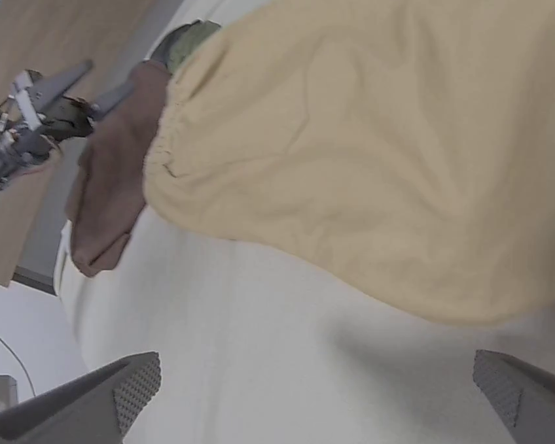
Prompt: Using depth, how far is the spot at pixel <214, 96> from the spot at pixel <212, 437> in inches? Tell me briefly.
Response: Estimated: 11.5 in.

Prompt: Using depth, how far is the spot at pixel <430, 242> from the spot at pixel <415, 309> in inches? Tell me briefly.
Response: Estimated: 1.2 in.

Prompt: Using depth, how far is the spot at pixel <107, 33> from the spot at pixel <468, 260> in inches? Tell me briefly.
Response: Estimated: 44.6 in.

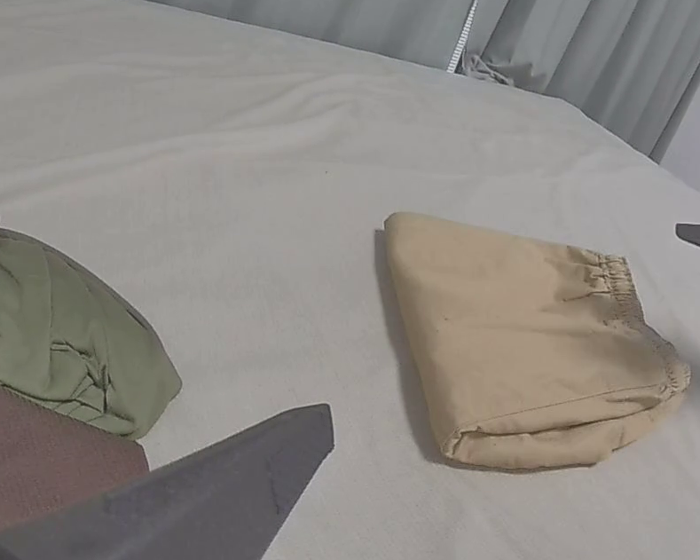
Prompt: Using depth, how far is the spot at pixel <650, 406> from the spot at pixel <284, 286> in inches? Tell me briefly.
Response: Estimated: 12.1 in.

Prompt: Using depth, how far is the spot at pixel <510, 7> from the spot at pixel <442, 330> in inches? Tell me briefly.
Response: Estimated: 52.5 in.

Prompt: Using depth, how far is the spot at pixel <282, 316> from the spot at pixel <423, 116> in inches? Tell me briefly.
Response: Estimated: 23.6 in.

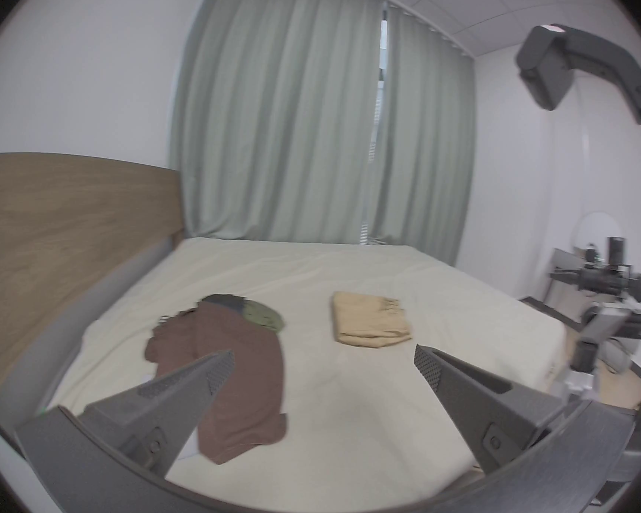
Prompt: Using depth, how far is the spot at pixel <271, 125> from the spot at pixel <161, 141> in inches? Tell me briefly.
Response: Estimated: 28.6 in.

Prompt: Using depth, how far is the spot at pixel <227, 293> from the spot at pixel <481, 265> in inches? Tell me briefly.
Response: Estimated: 95.7 in.

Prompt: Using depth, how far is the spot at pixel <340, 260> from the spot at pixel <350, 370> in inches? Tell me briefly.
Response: Estimated: 31.4 in.

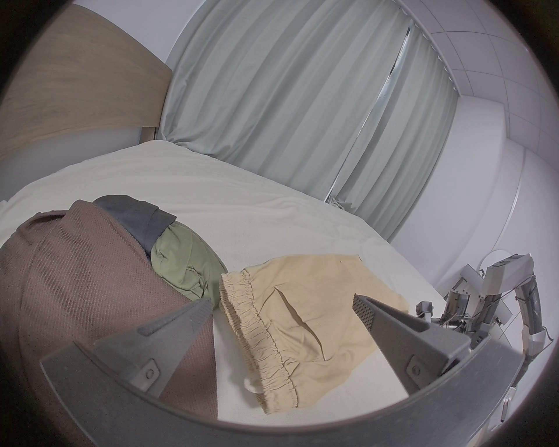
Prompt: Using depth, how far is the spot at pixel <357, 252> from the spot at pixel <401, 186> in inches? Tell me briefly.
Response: Estimated: 58.9 in.

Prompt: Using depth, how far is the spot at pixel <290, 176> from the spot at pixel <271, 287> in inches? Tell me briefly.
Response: Estimated: 43.3 in.

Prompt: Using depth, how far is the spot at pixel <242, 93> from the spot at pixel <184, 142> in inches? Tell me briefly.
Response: Estimated: 19.4 in.

